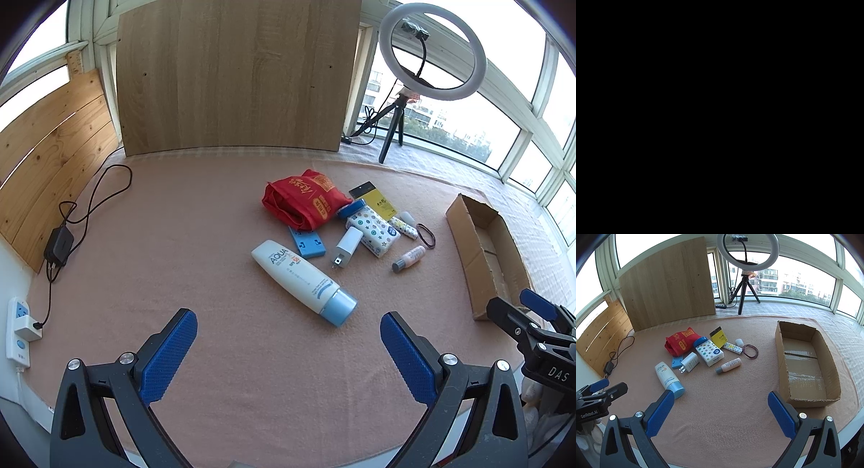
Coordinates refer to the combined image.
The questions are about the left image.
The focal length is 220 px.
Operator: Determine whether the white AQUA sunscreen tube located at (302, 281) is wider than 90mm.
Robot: No.
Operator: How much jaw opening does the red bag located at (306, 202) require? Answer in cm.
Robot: 9.8cm.
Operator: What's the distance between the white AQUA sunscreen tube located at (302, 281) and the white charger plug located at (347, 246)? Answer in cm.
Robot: 7.7cm.
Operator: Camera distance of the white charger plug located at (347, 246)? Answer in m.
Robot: 0.281m.
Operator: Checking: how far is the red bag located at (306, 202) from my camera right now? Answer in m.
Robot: 0.315m.
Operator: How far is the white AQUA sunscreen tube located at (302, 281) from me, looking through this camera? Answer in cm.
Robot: 25.4cm.
